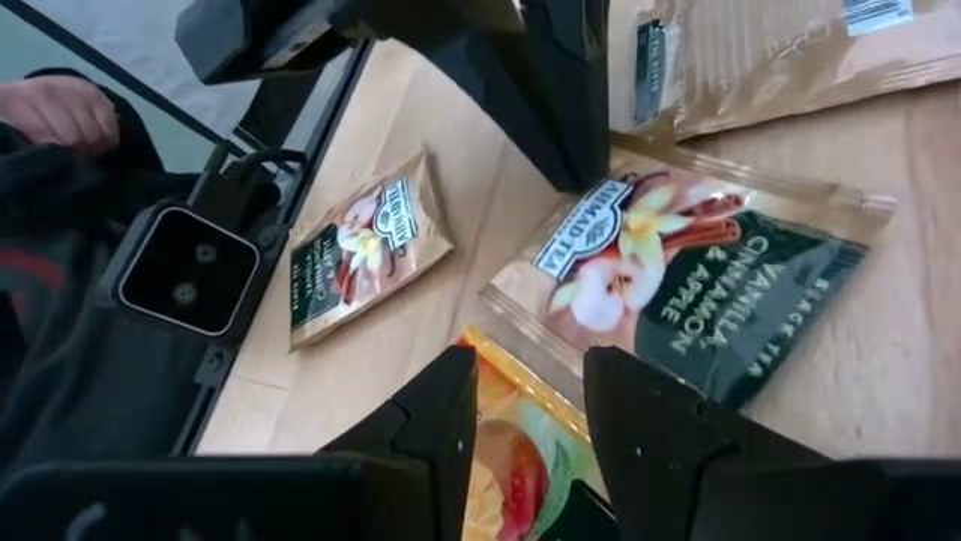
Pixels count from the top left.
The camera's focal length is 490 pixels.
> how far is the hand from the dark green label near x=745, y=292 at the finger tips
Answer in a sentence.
From the end effector fingertips to the dark green label near x=745, y=292 it is 1.8 inches.
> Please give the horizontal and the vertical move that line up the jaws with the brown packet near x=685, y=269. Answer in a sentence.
The end effector points straight at the brown packet near x=685, y=269 after shifting 1.3 inches to the right and 0.8 inches up.
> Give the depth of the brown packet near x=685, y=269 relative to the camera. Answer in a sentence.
The z-distance from the camera to the brown packet near x=685, y=269 is 4.1 inches.
